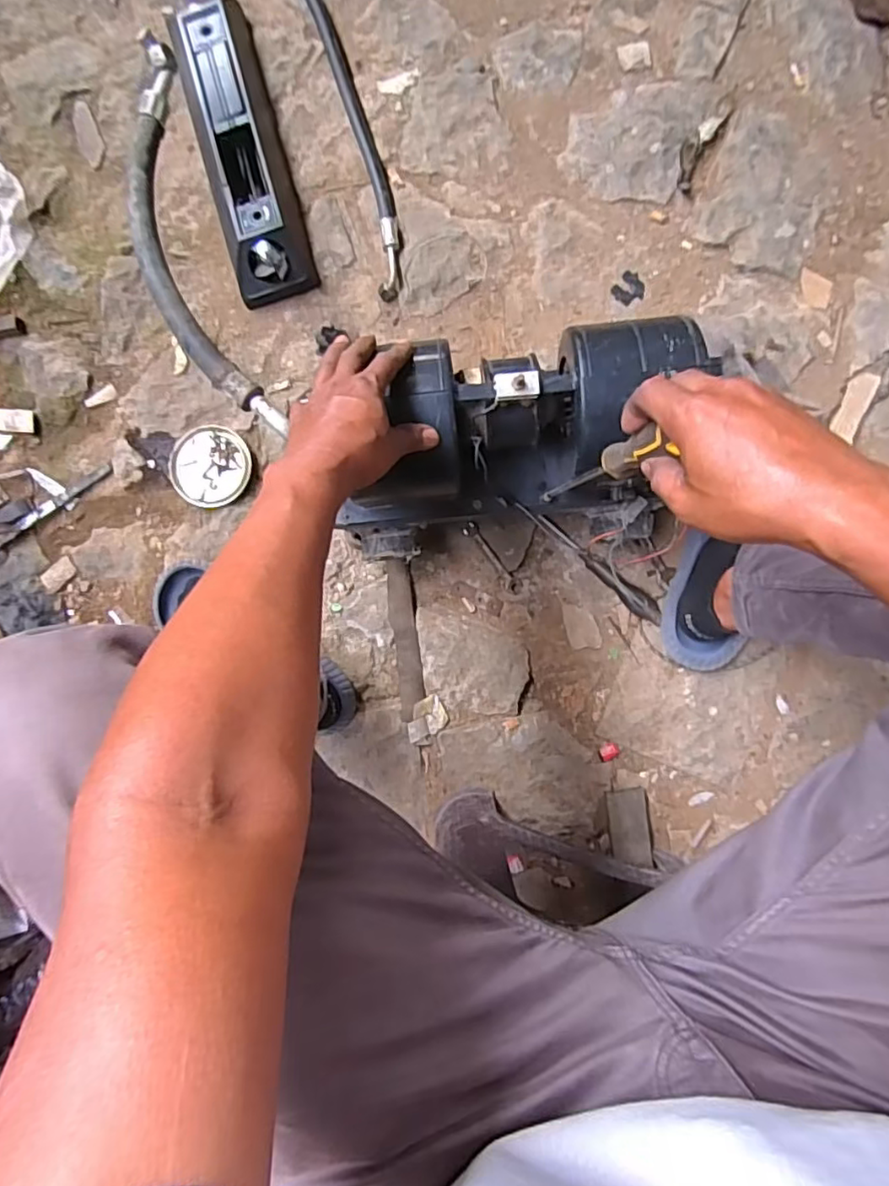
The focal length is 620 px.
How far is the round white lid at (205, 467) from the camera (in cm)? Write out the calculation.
Edge pixels: (212, 424), (212, 510)
Physical size ≈ 11.4 cm
Apparent size = 510 - 424 = 86 px
Distance from the camera = focal length · physical size / apparent size = 620 · 11.4 / 86 = 82.2 cm
